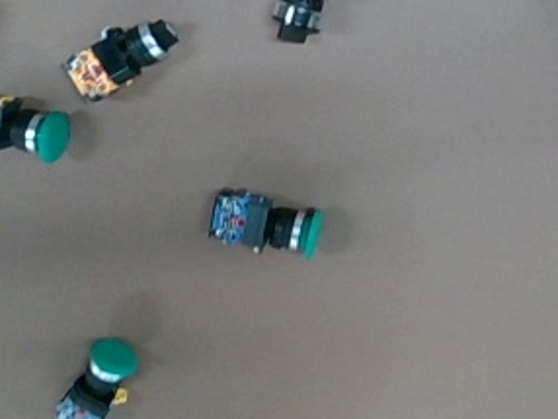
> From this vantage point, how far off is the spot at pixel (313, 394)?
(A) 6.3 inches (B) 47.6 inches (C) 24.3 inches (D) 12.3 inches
(C)
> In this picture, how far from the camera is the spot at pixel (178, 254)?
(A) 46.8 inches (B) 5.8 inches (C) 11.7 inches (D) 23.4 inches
(D)
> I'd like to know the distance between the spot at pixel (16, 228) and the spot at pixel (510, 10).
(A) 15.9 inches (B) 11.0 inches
(A)
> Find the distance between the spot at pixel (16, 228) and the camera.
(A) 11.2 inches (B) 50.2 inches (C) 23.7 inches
(C)
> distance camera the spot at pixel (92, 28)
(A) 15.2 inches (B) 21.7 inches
(B)
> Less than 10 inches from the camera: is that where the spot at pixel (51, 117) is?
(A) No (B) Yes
(A)
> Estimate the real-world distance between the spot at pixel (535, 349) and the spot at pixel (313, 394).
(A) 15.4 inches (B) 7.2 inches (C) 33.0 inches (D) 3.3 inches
(B)
